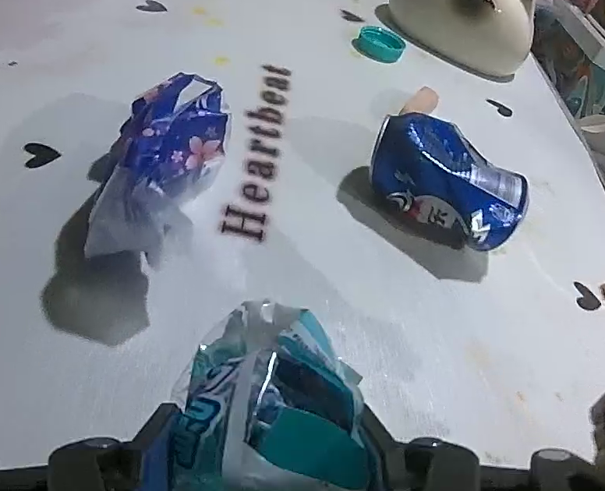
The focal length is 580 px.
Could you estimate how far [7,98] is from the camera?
0.37 metres

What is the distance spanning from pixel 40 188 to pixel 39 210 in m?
0.02

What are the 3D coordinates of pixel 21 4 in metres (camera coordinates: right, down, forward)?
(-0.262, -0.234, 0.474)

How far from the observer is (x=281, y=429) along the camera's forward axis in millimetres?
116

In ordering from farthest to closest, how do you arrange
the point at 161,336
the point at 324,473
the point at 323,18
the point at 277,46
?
the point at 323,18 > the point at 277,46 > the point at 161,336 > the point at 324,473

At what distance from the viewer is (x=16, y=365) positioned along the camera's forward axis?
24.0cm

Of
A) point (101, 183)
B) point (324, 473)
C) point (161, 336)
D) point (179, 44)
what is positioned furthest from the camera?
point (179, 44)

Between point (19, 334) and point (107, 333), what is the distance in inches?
1.69

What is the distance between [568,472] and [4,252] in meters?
0.28

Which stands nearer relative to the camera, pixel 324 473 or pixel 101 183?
pixel 324 473

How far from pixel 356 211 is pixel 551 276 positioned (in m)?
0.16

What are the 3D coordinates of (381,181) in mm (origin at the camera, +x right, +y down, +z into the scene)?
(52, -42, 381)

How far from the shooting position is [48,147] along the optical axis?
1.137ft

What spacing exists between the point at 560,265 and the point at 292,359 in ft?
1.18

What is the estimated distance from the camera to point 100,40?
45.8 cm

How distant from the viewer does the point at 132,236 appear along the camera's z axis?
0.846 ft

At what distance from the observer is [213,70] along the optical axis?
467 millimetres

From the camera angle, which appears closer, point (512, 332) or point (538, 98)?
point (512, 332)

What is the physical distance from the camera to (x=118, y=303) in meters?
0.28

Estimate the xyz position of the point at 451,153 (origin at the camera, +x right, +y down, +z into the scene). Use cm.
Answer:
(10.0, -6.2, 38.0)

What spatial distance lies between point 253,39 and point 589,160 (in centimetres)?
37.9

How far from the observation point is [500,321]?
0.36 meters

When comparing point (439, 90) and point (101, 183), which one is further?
point (439, 90)
